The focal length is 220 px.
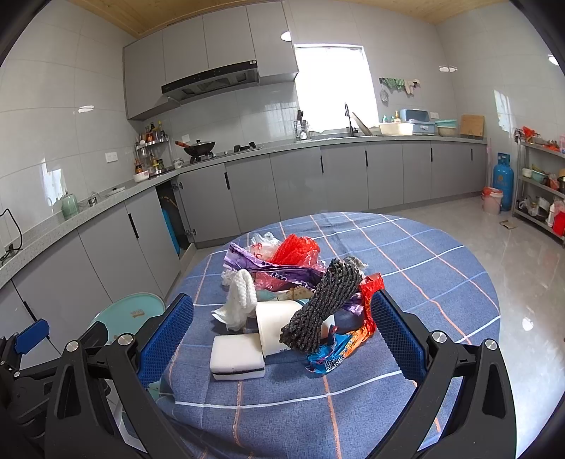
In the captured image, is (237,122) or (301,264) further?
(237,122)

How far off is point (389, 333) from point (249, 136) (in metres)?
2.37

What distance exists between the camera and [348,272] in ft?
0.77

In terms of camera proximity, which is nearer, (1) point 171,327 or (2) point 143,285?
(1) point 171,327

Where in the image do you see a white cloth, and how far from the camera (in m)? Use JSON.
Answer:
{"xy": [240, 300], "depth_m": 0.240}

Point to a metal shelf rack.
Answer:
(544, 190)

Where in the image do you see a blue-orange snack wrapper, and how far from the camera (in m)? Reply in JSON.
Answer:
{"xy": [335, 353], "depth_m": 0.203}

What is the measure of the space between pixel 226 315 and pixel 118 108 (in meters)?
2.36

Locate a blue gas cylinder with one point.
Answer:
[503, 180]

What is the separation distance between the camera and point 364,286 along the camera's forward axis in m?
0.24

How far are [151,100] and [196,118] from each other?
1.864 ft

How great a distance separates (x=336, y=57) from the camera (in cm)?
189.2

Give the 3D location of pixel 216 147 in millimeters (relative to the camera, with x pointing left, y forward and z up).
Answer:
(682, 2164, 913)

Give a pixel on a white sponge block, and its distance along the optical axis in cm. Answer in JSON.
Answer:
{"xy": [237, 357], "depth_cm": 20.5}

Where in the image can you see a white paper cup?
(278, 324)

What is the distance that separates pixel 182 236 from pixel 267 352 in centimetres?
195.5

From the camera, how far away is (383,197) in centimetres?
195.6

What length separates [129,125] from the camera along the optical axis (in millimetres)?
1686

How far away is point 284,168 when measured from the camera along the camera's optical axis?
5.869 feet

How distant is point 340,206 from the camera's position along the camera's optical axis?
1.96m

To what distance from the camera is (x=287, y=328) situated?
0.19 meters

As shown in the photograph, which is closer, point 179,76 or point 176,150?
point 179,76

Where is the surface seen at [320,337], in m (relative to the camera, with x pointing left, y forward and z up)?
(-0.043, 0.205, -0.109)
